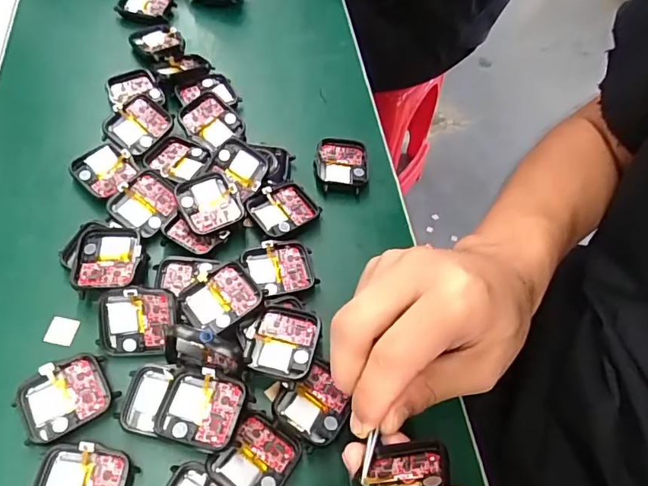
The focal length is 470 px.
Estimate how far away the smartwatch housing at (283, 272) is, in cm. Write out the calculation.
Endpoints: (242, 265), (312, 265)
Physical size ≈ 4.4 cm
Apparent size = 312 - 242 = 70 px
Distance from the camera = focal length × physical size / apparent size = 470 × 4.4 / 70 = 29.5 cm
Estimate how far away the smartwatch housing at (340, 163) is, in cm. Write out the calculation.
Endpoints: (340, 139), (340, 192)
Physical size ≈ 3.9 cm
Apparent size = 192 - 139 = 53 px
Distance from the camera = focal length × physical size / apparent size = 470 × 3.9 / 53 = 34.6 cm
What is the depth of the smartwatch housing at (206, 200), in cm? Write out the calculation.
Endpoints: (181, 214), (238, 192)
Physical size ≈ 3.9 cm
Apparent size = √((238 - 181)² + (214 - 192)²) = 61 px
Distance from the camera = focal length × physical size / apparent size = 470 × 3.9 / 61 = 30.0 cm
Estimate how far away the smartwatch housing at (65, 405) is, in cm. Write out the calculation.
Endpoints: (21, 415), (107, 378)
Physical size ≈ 4.9 cm
Apparent size = √((107 - 21)² + (415 - 378)²) = 94 px
Distance from the camera = focal length × physical size / apparent size = 470 × 4.9 / 94 = 24.5 cm
